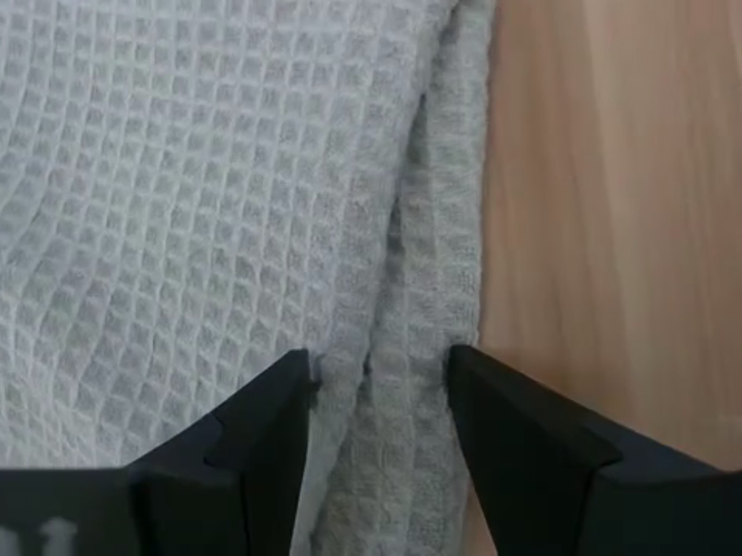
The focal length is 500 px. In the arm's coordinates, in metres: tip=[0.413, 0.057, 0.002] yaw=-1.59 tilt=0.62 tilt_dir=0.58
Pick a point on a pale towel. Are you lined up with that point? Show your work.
Pale towel: at (407, 334)
Where the gripper would land, going straight down: (383, 370)
Gap right in the image ≈ 0.006 m
Gap up in the image ≈ 0.008 m
Image right, in the arm's axes = (cos(yaw), sin(yaw)) = (cos(-1.59), sin(-1.59)) = (-0.019, -1.000)
Image up, in the arm's axes = (-sin(yaw), cos(yaw)) = (1.000, -0.019)
Move = gap right × image right + gap up × image up = 0.006 × (-0.019, -1.000) + 0.008 × (1.000, -0.019) = (0.008, -0.006) m
New position = tip + move = (0.413, 0.057) + (0.008, -0.006) = (0.421, 0.051) m
Distance to move = √(0.008² + (-0.006)²) = 0.010 m
Lined up (within 0.02 m)? 0.010 < 0.02, so yes
